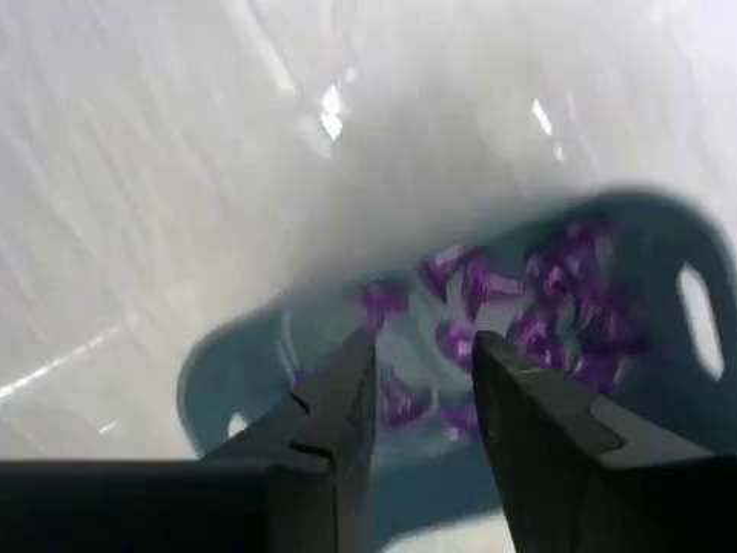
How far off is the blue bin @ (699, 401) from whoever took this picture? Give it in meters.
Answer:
0.150 meters
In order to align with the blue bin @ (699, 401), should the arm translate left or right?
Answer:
right
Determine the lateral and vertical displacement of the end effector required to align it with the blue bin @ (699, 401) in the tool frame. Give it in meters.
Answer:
0.083 meters right / 0.033 meters down
